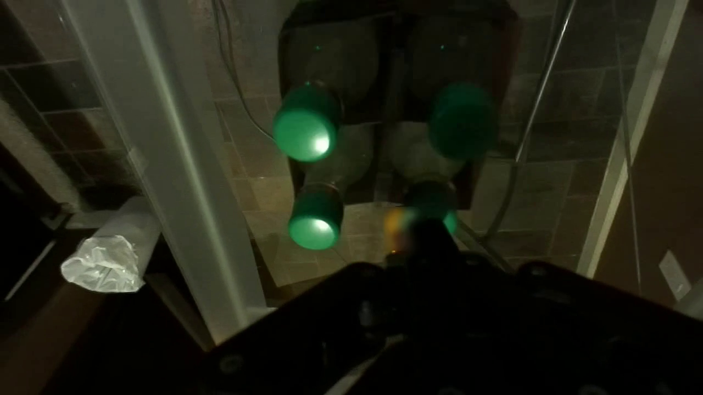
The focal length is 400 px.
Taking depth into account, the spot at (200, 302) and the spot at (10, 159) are 136.5 centimetres apart.
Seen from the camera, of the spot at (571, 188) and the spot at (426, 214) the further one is the spot at (571, 188).
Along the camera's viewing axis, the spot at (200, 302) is 56.9 centimetres out.
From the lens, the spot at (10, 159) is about 144.0 centimetres away.
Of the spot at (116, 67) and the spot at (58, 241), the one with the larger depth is the spot at (58, 241).
